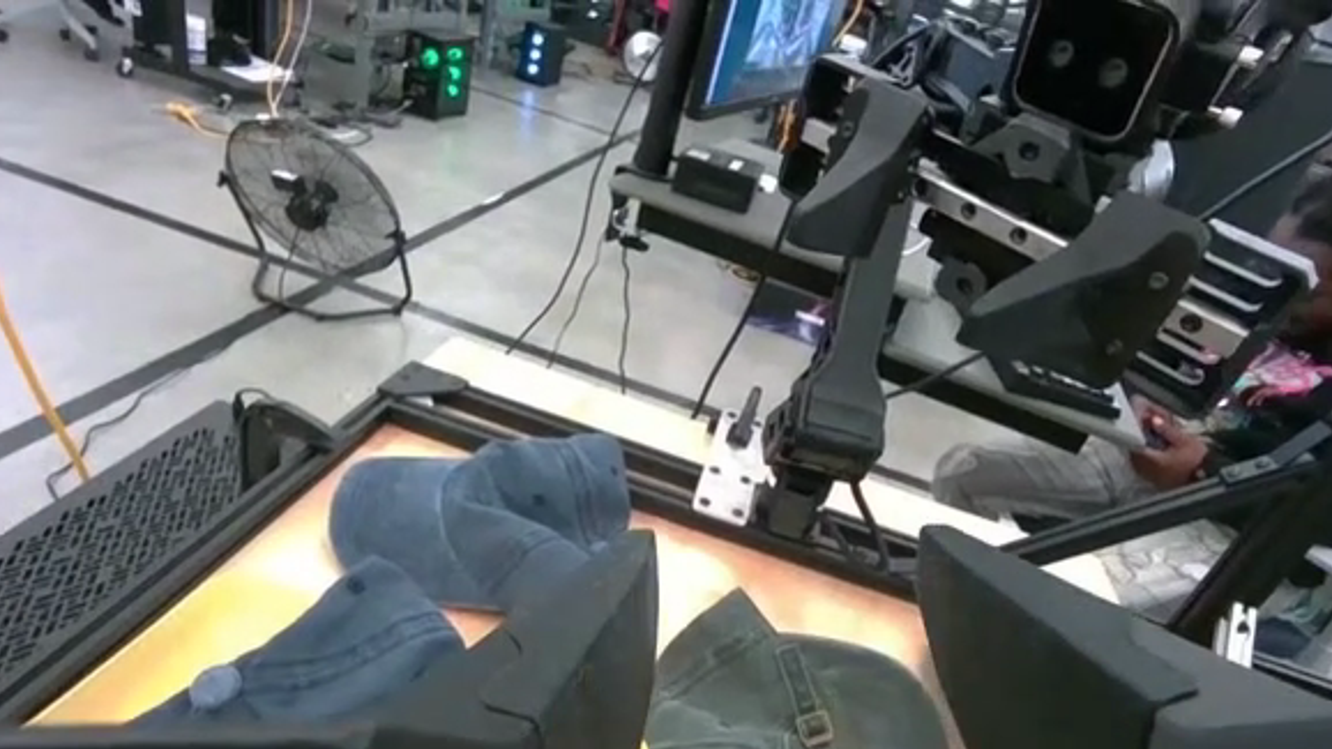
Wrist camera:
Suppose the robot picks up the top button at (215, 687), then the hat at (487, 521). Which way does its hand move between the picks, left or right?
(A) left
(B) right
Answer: B
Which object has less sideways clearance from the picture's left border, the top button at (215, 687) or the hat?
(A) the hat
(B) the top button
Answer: B
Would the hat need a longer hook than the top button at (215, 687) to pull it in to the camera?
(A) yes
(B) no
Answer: A
